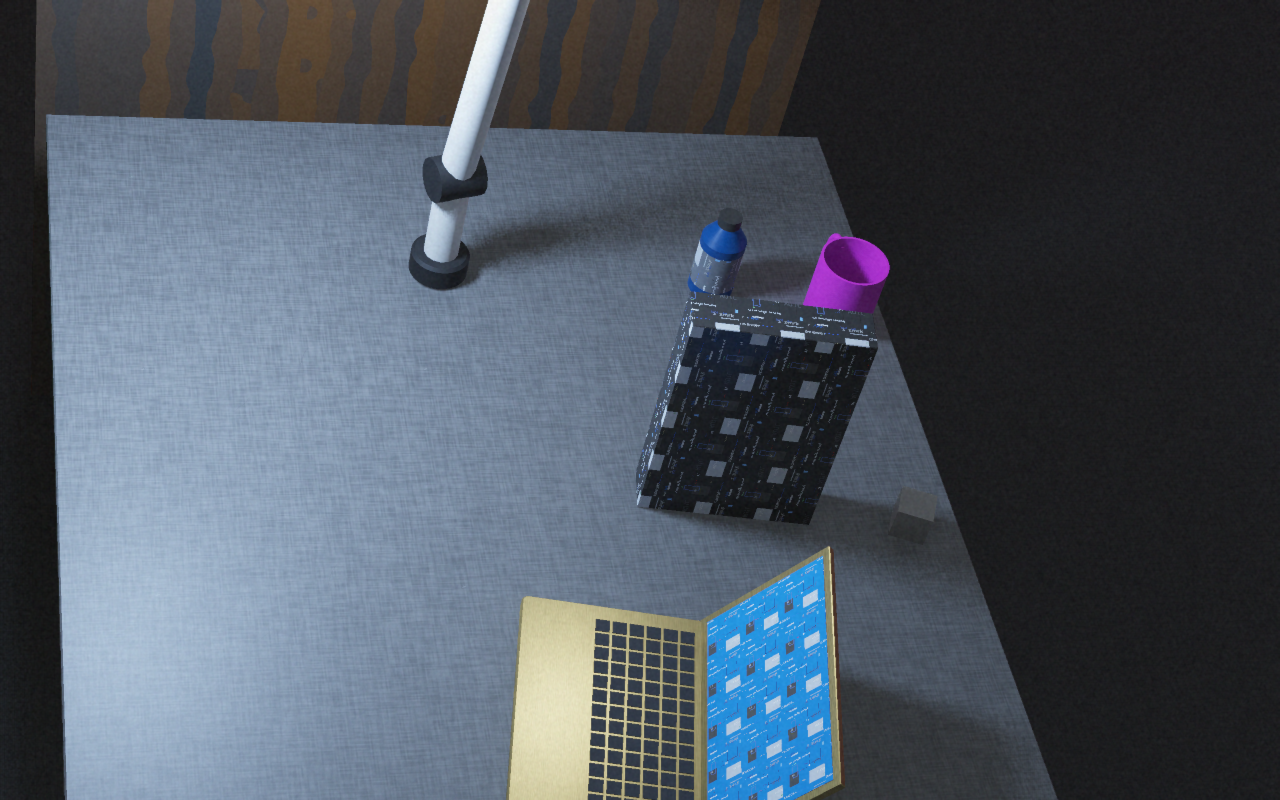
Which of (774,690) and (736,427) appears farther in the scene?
(736,427)

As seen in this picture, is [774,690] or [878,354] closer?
[774,690]

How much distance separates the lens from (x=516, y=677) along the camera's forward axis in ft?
7.93

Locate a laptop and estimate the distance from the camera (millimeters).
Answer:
(682, 698), 2438 millimeters

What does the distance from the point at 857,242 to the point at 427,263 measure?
0.55m

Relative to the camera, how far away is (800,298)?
293.6 cm

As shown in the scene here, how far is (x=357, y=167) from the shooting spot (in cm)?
293.7

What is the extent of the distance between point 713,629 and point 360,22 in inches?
41.62

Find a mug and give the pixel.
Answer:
(848, 275)

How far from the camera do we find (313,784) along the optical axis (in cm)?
228.7

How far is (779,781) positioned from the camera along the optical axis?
227.9cm

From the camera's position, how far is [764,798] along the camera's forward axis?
228.2 cm

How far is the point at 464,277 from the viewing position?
2824 millimetres

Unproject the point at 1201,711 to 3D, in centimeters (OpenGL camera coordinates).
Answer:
(86.7, -48.1, -350.8)

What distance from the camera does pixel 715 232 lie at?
283.7 centimetres

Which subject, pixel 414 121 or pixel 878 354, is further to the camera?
pixel 414 121

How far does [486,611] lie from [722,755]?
31.2cm

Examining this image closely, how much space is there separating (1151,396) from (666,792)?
1.90 metres

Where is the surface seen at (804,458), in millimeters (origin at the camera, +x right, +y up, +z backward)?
(187, -66, -2580)
